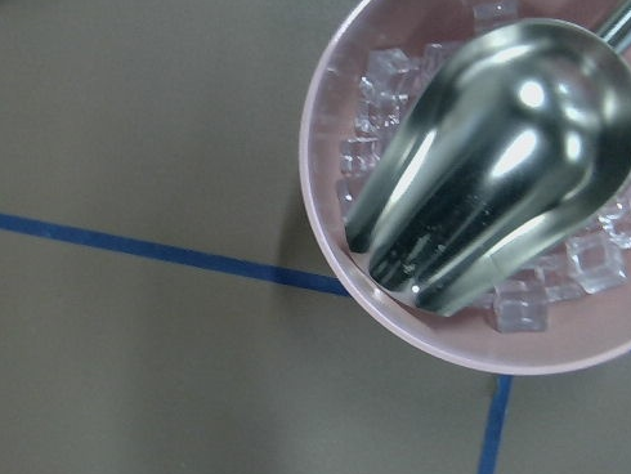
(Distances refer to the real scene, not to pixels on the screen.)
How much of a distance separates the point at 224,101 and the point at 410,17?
12.1 centimetres

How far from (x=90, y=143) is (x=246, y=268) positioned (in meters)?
0.12

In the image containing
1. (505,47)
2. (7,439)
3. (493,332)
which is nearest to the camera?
(505,47)

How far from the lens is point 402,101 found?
329mm

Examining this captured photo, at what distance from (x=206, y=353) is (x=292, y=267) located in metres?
0.07

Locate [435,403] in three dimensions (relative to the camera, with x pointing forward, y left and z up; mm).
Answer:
(364, -72, -101)

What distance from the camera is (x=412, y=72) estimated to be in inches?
12.79

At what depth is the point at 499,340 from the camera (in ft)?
1.00

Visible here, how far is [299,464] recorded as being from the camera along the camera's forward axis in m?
0.36

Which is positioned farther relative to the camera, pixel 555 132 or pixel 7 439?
pixel 7 439

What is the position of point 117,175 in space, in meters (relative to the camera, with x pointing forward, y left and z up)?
(0.363, 0.122, 0.038)

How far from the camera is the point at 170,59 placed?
36.5 centimetres

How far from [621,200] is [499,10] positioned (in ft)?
0.39

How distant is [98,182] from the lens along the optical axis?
36.3 centimetres

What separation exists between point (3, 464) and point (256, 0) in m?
0.33

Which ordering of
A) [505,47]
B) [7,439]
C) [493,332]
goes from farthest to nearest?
1. [7,439]
2. [493,332]
3. [505,47]

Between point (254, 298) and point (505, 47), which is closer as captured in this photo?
point (505, 47)

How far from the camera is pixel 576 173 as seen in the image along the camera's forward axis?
0.28m

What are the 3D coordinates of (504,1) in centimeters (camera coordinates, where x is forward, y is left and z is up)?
(32.0, -10.0, 12.5)

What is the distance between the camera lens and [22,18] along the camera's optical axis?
36.4 cm

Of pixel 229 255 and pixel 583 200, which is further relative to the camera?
pixel 229 255

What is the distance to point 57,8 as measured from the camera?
0.36m

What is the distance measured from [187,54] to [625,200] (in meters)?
0.26
